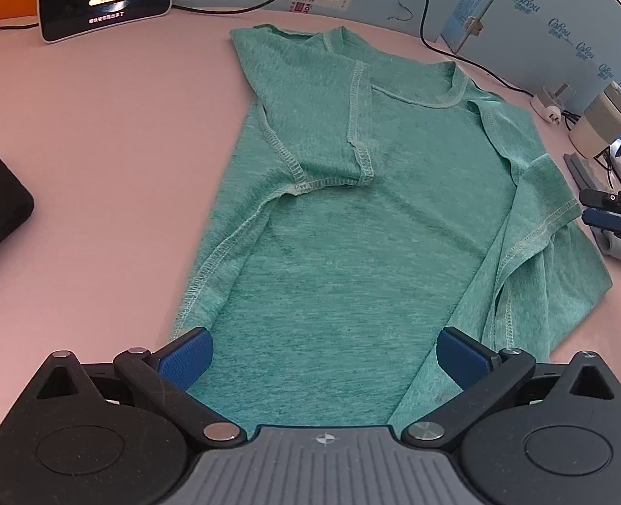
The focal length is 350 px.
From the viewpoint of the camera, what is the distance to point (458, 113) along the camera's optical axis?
351 mm

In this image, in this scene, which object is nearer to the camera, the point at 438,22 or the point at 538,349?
the point at 538,349

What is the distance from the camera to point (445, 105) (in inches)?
13.77

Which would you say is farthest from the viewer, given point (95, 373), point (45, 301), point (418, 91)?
point (418, 91)

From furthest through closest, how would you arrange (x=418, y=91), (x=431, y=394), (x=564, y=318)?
(x=418, y=91) → (x=564, y=318) → (x=431, y=394)

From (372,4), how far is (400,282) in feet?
1.242

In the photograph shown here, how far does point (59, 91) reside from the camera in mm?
210

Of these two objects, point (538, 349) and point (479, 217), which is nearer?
point (538, 349)

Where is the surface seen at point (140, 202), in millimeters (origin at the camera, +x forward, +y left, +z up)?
(192, 103, 30)

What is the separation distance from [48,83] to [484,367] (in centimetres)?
35.5

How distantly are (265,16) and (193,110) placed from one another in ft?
0.651

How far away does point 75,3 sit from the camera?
21.7 cm

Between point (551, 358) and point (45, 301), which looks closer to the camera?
point (45, 301)

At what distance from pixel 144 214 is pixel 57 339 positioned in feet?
0.292

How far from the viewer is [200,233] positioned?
7.68 inches

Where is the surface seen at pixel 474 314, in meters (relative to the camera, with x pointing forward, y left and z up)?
(0.219, -0.112, -0.043)

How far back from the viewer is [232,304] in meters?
0.180

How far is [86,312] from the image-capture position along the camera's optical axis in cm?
15.4

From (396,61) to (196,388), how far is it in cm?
39.7

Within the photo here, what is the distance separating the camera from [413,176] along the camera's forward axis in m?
0.269

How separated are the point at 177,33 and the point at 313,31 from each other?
15.8cm

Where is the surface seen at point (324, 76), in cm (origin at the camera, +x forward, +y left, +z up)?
(29.6, -1.2, 16.4)

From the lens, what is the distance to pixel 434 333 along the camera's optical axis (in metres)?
0.206
